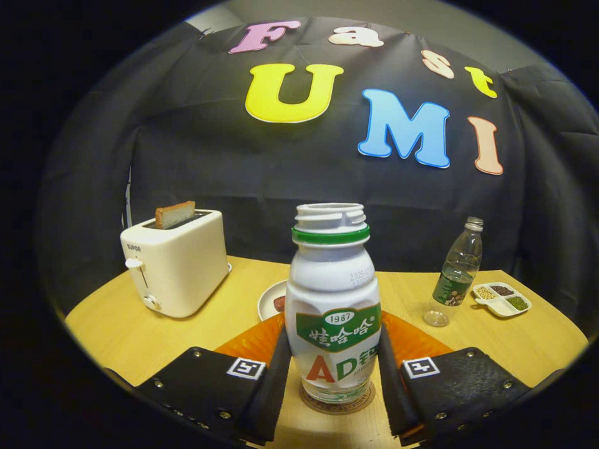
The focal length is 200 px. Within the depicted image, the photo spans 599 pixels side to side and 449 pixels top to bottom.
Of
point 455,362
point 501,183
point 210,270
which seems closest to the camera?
point 455,362

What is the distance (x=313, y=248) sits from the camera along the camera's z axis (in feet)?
0.31

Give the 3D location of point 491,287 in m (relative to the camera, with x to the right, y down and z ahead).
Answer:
(0.479, 0.184, 0.322)

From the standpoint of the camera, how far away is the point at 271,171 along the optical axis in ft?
1.86

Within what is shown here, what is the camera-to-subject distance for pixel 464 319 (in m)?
0.24

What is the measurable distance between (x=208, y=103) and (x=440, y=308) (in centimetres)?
89.0

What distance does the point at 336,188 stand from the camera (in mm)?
563

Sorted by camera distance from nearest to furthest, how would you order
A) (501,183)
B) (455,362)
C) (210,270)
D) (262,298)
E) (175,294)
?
(455,362) < (175,294) < (262,298) < (210,270) < (501,183)

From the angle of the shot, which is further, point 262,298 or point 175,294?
point 262,298

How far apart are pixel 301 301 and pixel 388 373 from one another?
2.36 inches

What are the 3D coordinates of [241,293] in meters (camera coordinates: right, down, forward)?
(-0.121, 0.152, 0.374)

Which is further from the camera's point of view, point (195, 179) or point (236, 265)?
point (195, 179)

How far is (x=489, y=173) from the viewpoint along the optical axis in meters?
0.50

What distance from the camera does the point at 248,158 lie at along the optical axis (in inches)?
22.15

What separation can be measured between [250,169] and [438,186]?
0.58 m

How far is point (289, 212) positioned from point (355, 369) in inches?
20.26

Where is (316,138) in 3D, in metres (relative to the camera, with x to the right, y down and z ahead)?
(0.039, -0.283, 0.541)

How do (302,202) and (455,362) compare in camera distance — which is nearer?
(455,362)

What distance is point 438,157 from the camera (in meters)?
0.52

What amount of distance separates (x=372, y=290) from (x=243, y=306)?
0.30m

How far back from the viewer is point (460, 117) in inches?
18.68

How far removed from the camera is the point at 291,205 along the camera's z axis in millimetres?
580
